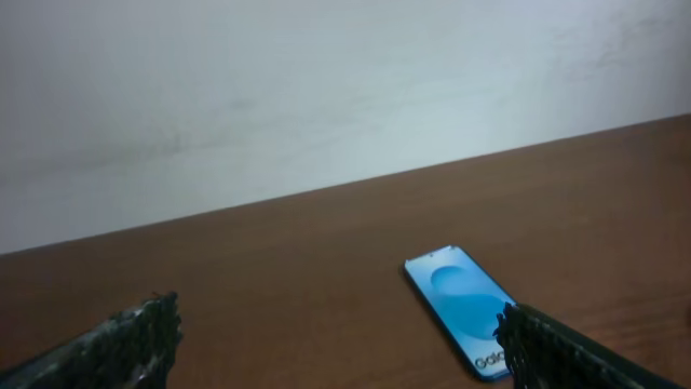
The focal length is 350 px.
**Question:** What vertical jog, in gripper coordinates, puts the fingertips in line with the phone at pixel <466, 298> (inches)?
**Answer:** down 6.8 inches

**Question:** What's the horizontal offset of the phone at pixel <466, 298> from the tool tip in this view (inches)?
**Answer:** right 4.7 inches

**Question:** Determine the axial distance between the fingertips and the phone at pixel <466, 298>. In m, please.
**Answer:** 0.197 meters

